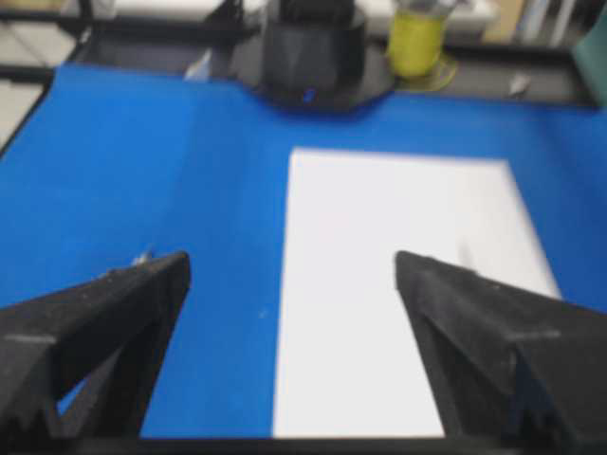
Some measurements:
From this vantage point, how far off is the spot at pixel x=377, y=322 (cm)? 47.2
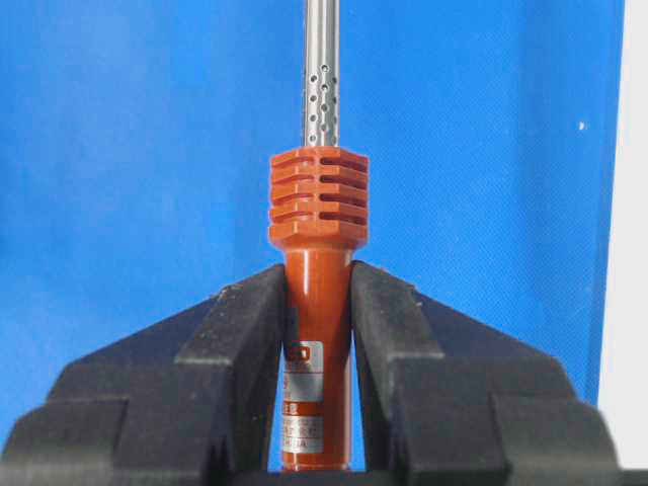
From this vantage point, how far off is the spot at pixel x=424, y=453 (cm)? 7.0
